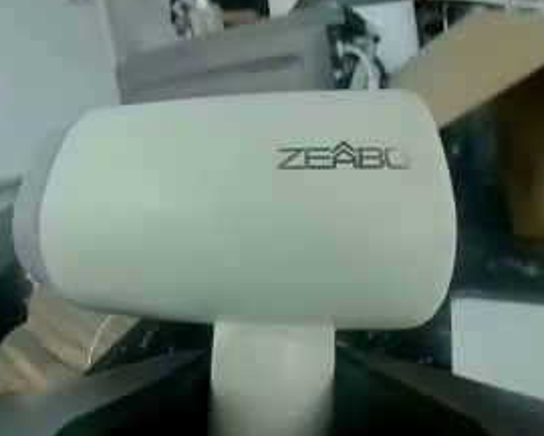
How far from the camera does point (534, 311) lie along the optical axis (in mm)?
231

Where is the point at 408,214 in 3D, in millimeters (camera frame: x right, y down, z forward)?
(33, -1, 70)

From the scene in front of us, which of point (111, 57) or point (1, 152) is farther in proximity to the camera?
point (111, 57)

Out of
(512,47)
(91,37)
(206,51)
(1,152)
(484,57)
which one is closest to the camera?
(512,47)

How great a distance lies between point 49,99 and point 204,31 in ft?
5.121

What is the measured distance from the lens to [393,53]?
3.311 feet

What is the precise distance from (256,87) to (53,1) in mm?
1890

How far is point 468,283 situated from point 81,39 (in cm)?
228.2

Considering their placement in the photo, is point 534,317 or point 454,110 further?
point 454,110

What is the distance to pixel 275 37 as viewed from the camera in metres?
0.445

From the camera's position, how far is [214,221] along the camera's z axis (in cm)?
7.4

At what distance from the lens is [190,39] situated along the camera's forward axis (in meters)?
0.508

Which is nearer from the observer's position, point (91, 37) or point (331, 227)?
point (331, 227)

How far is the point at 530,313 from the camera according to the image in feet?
0.759

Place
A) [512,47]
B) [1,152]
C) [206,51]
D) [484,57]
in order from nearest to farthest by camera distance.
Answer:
[512,47] < [484,57] < [206,51] < [1,152]

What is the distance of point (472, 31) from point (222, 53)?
0.446 metres

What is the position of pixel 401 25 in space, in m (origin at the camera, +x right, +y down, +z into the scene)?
(0.492, -0.721, 0.972)

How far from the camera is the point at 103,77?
5.885 ft

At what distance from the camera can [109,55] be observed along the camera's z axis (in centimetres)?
179.5

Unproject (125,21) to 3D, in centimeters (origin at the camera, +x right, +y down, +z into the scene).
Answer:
(-106.0, -140.5, 182.6)

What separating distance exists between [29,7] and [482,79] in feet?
7.114

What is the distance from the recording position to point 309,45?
430mm

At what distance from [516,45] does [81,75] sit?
2.167m
